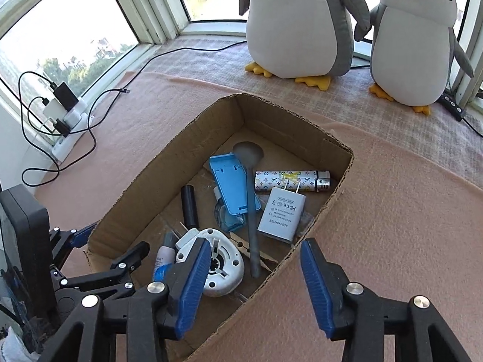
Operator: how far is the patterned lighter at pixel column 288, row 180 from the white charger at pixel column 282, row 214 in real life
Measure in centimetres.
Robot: ~4.2cm
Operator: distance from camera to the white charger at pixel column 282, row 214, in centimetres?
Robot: ~21.6cm
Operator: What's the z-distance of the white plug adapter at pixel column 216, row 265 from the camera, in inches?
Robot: ~7.6in
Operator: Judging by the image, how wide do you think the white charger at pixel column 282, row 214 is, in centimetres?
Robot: ~3.5cm
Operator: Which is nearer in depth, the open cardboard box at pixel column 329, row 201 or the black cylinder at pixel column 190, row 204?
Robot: the open cardboard box
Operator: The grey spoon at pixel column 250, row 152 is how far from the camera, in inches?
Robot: ~10.6in
